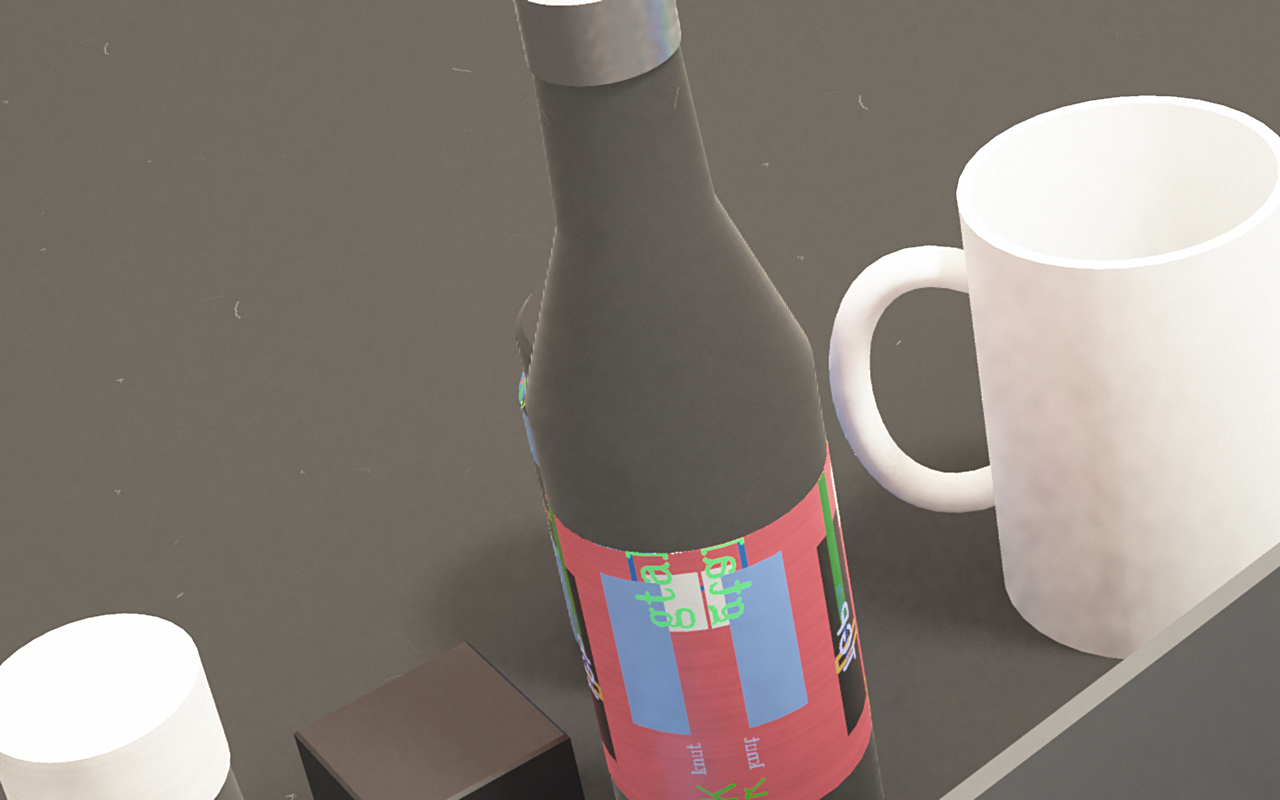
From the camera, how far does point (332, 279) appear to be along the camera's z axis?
92.0 centimetres

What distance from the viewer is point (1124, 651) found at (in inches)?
27.69

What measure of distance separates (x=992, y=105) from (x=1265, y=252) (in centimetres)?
29.9

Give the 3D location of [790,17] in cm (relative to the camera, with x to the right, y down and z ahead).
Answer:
(5.3, -13.5, 101.8)

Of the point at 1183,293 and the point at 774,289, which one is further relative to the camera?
the point at 1183,293

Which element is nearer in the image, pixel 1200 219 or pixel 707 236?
pixel 707 236

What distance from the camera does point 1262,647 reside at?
0.542m

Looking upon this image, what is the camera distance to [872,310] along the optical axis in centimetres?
69.3

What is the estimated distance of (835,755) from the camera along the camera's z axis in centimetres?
62.1

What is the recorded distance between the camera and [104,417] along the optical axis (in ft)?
2.871

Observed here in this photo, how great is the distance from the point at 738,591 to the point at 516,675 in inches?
6.50

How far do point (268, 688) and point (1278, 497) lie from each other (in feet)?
0.863

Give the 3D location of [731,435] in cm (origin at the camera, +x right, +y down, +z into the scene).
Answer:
(1.8, 0.7, 56.7)

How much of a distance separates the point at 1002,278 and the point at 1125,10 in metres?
0.347

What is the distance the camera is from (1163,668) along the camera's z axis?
1.714ft

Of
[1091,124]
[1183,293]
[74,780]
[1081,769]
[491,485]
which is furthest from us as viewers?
[491,485]

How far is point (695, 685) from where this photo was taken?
59.8cm
